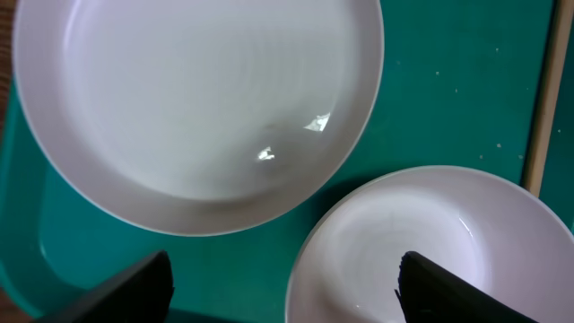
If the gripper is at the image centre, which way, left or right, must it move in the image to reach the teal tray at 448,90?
right
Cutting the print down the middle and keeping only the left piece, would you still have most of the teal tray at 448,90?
no
